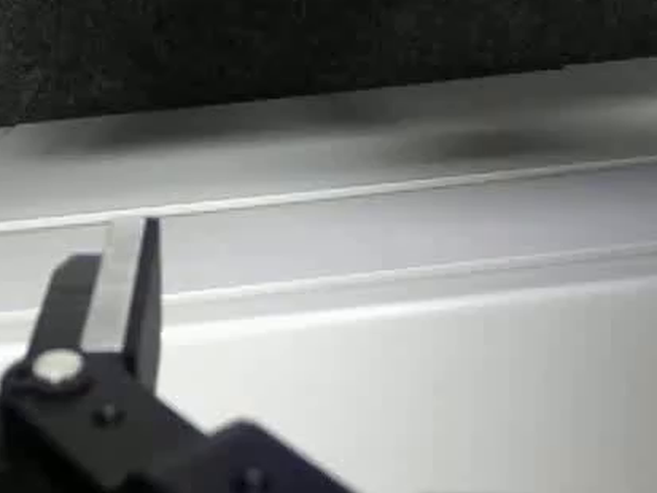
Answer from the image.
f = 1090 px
### What's the distance to the point at (164, 450) from the camera position?
A. 16.7 centimeters
B. 10.2 centimeters
B.

### Where along the depth axis is the point at (443, 105), counting from the camera?
A. 188.3 centimeters
B. 103.2 centimeters
B.

### hey which is further back, the point at (460, 112) or the point at (101, 326)
A. the point at (101, 326)
B. the point at (460, 112)
B.

### Looking at this photo, would you say the point at (557, 468) is nearer to the camera than the point at (630, 107)?
A. No
B. Yes
B.

### what depth is the point at (263, 396) at
A. 23.3 centimeters
B. 44.7 centimeters
B.

### Q: distance between the point at (263, 396) and the point at (101, 326)?
A. 48.1 centimeters
B. 105.9 centimeters
C. 32.4 centimeters
D. 71.4 centimeters
C.

### I'm wondering how far the point at (557, 468) is from the point at (460, 112).
A. 96.2 centimeters
B. 163.0 centimeters
C. 56.8 centimeters
C.

